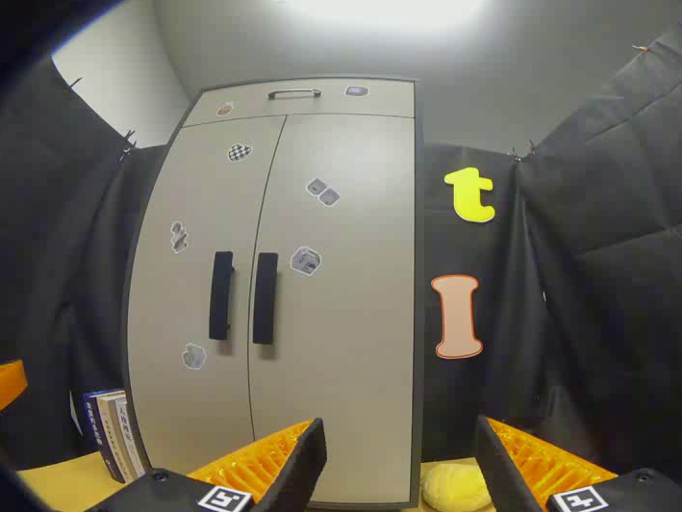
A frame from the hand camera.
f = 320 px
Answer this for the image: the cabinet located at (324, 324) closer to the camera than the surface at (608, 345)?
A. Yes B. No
A. Yes
